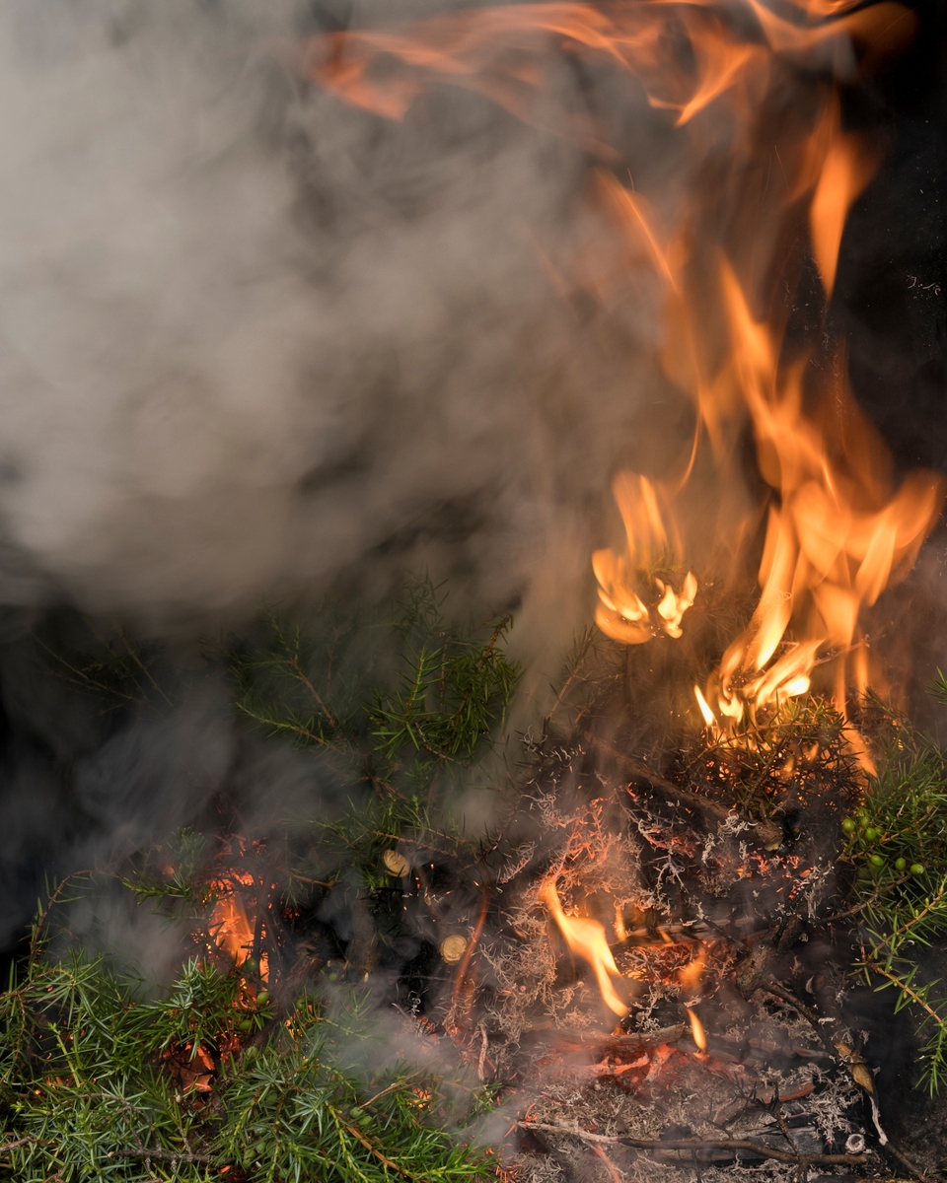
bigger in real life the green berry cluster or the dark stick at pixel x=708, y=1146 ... The dark stick.
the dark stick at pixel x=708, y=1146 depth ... 35 centimetres.
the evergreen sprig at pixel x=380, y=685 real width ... 8 centimetres.
